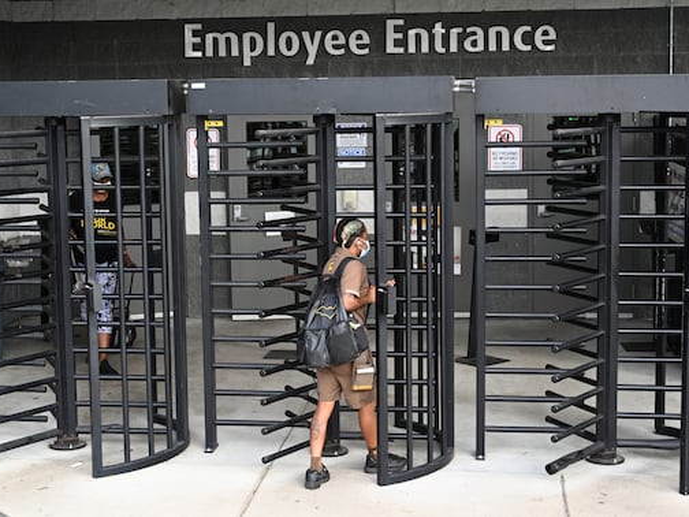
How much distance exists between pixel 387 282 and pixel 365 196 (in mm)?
5744

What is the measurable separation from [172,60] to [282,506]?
6916 mm

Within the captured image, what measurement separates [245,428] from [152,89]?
267 cm

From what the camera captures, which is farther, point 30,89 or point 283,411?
point 283,411

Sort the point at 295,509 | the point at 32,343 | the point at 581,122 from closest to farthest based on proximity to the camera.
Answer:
the point at 295,509 < the point at 581,122 < the point at 32,343

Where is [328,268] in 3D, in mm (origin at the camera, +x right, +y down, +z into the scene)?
(-98, 64, 7859)

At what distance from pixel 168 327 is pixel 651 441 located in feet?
10.9

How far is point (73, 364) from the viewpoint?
8.63 meters

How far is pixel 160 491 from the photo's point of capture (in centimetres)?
790

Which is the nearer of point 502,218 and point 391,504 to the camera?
point 391,504

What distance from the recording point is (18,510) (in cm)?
761

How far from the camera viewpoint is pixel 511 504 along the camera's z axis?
7609 millimetres

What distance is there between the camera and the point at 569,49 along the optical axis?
12.9 meters

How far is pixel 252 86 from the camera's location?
820cm

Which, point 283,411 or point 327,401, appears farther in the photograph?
point 283,411

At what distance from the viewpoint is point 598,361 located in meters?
8.16

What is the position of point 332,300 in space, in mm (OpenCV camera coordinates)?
(-71, 255, 7727)

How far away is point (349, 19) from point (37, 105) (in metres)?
5.47

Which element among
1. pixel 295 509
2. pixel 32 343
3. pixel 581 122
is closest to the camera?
pixel 295 509

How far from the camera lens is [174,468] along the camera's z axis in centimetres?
836

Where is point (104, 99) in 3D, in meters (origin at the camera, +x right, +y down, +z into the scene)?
(-1.54, -1.02, 8.13)

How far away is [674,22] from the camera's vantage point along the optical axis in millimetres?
12758

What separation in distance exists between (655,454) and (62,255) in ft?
13.9
